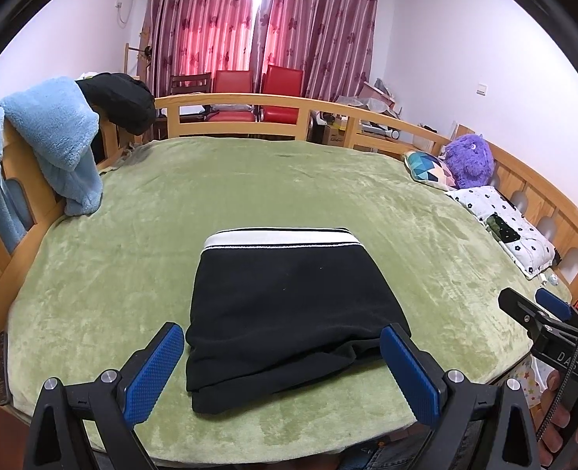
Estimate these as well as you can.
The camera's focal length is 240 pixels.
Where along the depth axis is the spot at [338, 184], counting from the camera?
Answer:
I'd estimate 84.4 cm.
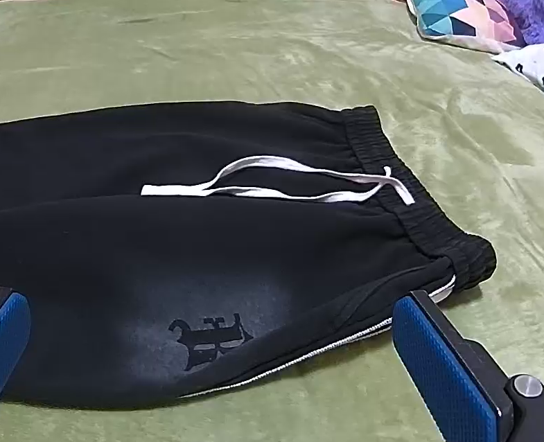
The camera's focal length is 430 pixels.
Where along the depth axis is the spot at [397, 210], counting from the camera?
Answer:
I'd estimate 43.9 cm.
